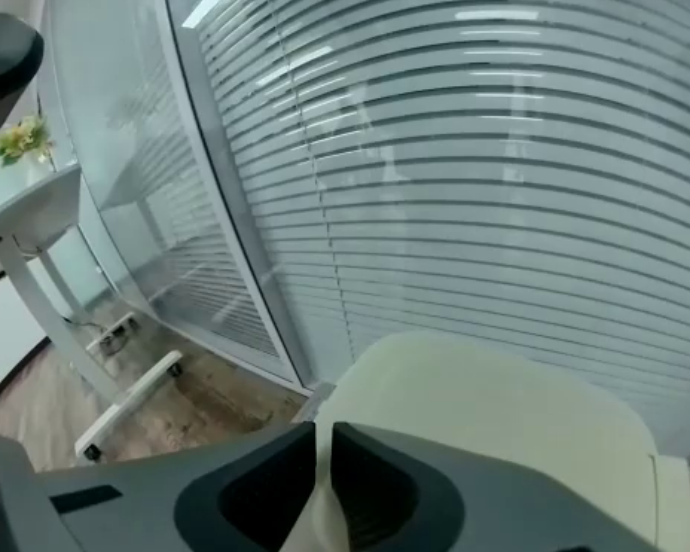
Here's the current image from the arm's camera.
[request] Give an estimate of the distance between pixel 439,313 and pixel 475,142. [inches]
[reply] 8.2 inches
[request] What's the z-distance of pixel 180,212 from the camera, in inches?
[reply] 16.6 inches
[request] Which object has the greater depth, pixel 259,207 or pixel 393,112?
[reply] pixel 259,207
[request] Which sits in front relative to the camera, pixel 439,313 or pixel 443,261?
[reply] pixel 443,261
